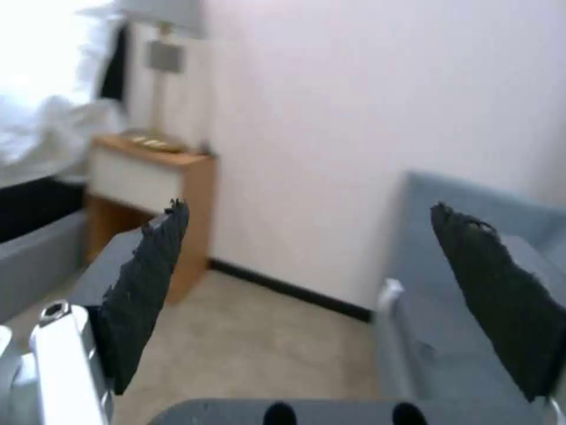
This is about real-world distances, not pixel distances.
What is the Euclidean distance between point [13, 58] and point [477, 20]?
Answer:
around 168.7 cm
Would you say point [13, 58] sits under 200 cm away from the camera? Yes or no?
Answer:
yes
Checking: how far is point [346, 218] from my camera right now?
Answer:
around 128.8 cm
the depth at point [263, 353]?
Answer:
around 103.4 cm
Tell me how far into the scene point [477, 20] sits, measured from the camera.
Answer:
around 107.1 cm
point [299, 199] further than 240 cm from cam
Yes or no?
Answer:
no
